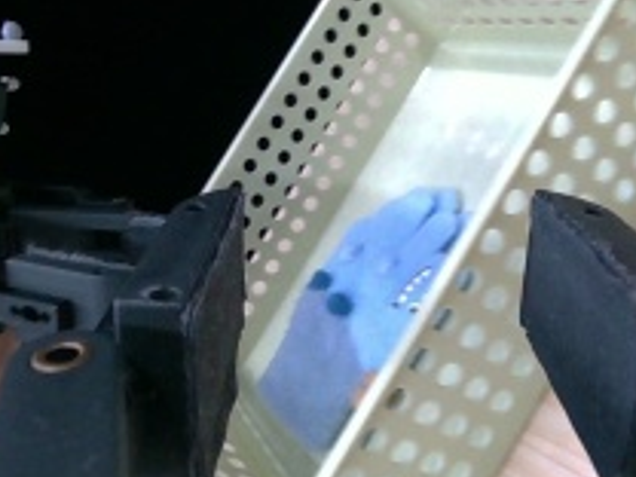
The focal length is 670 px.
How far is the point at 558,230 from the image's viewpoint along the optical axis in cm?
9.2

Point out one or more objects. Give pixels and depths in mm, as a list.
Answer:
- basket (619,53): 219 mm

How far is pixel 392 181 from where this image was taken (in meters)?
0.391

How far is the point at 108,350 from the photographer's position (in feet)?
0.226

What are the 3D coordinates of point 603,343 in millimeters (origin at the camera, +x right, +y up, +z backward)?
(33, -12, -78)

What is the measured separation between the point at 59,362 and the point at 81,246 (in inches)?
6.85

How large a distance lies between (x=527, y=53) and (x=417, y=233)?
0.380 feet

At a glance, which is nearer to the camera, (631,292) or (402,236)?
(631,292)

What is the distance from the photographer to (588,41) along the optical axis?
0.674ft

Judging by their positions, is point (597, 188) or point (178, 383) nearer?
point (178, 383)

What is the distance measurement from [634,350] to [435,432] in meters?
0.169

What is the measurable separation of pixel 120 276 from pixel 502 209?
0.119m

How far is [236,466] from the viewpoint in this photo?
32.3 centimetres

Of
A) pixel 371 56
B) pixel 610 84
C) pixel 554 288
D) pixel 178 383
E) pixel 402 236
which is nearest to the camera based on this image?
pixel 178 383

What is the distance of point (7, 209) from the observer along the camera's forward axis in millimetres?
236

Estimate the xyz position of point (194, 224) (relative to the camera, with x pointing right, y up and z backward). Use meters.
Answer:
(-0.017, 0.002, -0.089)

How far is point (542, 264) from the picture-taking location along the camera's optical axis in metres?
0.097

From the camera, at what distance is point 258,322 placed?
41.5 centimetres
